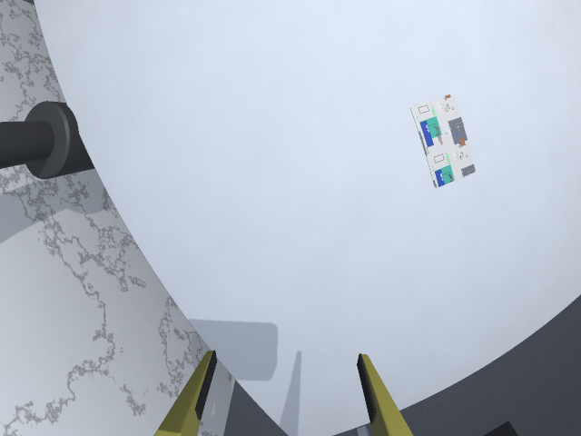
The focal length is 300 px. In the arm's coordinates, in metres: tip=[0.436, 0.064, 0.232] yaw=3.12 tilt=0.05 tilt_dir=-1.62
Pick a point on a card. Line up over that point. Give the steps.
Card: at (444, 139)
Where the gripper would land: (289, 236)
Error right in the picture ≈ 0.153 m
Error up in the picture ≈ 0.105 m
Picture right, in the arm's axes = (cos(yaw), sin(yaw)) = (cos(3.12), sin(3.12)) = (-1.000, 0.022)
Picture up, in the arm's axes = (-sin(yaw), cos(yaw)) = (-0.022, -1.000)
Move = error right × picture right + error up × picture up = 0.153 × (-1.000, 0.022) + 0.105 × (-0.022, -1.000) = (-0.155, -0.102) m
Goal = tip + move = (0.436, 0.064) + (-0.155, -0.102) = (0.281, -0.038) m
Length of the move = √((-0.155)² + (-0.102)²) = 0.186 m
Lined up before the move (within 0.02 m)? 0.186 ≥ 0.02, so no
